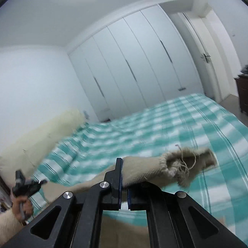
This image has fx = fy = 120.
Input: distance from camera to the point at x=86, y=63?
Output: About 239 cm.
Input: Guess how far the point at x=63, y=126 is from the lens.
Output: Close to 158 cm.
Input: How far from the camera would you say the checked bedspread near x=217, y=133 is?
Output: I'd say 46 cm.
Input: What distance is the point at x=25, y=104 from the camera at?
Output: 131 cm, roughly.
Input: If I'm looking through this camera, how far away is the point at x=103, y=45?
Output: Somewhere near 212 cm.
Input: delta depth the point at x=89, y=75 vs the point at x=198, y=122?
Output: Depth difference is 182 cm.
